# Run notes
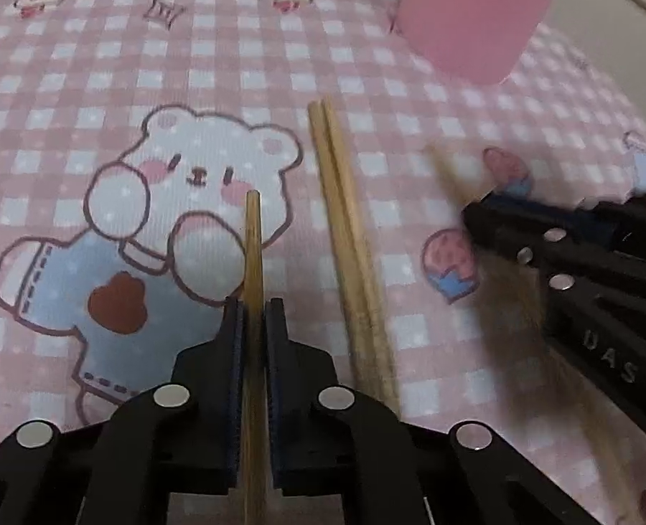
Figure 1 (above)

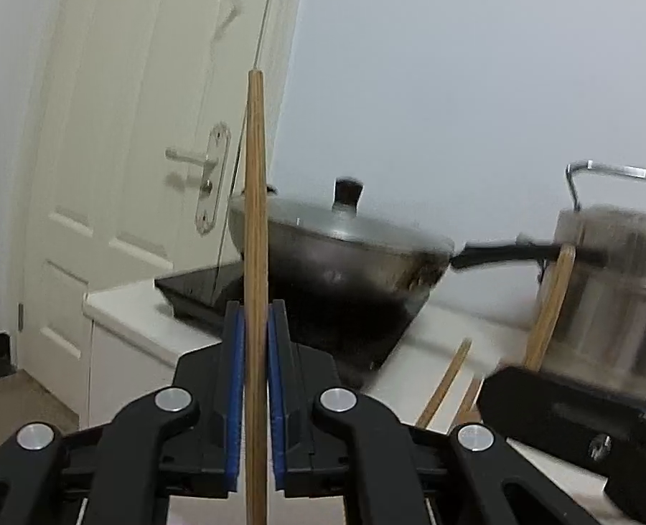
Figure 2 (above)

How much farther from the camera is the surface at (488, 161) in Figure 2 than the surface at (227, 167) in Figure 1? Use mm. 591 mm
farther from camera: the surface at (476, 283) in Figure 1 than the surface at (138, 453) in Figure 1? Yes
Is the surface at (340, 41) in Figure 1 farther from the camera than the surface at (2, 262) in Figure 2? No
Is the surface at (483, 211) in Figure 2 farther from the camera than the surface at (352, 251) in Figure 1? Yes
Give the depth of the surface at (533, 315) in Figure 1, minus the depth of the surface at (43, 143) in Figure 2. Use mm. -1023 mm
